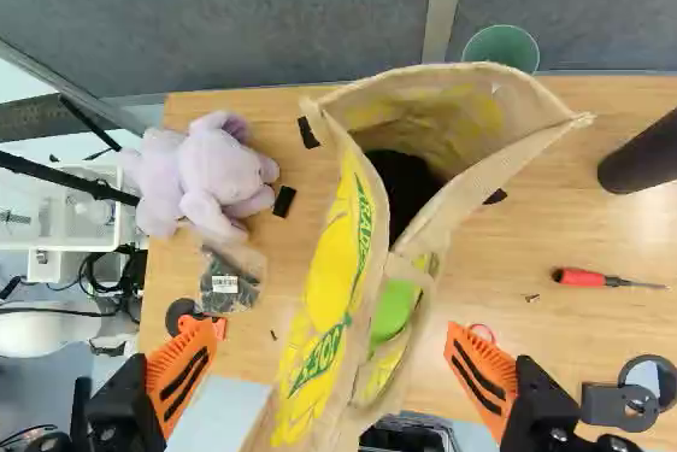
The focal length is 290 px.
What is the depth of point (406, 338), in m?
0.450
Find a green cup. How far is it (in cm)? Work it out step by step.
Pixel: (501, 43)
Endpoints: (469, 39), (538, 52)
Size in pixels = √((538 - 469)² + (52 - 39)²) = 70 px
Real size ≈ 9.2 cm
Distance = focal length × real size / size in pixels = 290 × 9.2 / 70 = 38.1 cm
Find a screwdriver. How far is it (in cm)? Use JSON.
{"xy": [576, 277], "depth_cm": 44.9}
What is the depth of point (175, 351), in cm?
14.3
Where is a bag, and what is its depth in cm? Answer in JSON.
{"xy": [477, 121], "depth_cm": 28.5}
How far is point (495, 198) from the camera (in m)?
0.479
